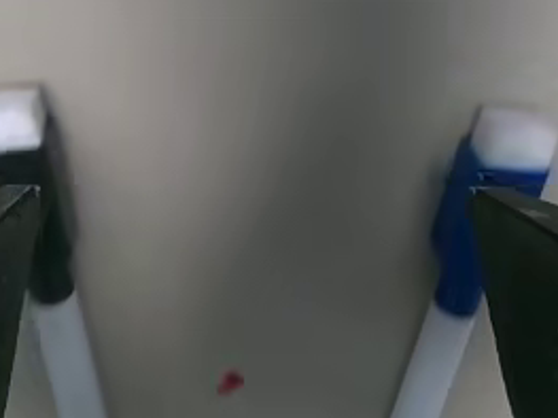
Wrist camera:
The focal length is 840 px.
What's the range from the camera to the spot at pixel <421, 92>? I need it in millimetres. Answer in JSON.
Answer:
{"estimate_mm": 145}
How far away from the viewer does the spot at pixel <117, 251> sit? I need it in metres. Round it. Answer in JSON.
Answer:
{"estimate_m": 0.16}
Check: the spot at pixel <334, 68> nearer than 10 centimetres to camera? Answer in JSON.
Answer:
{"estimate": false}
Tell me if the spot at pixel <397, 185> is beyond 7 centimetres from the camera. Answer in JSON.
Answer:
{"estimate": true}
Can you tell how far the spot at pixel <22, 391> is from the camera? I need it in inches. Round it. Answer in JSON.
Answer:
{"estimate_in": 7}
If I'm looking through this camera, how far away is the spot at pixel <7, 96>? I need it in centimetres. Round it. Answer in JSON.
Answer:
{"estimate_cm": 13}
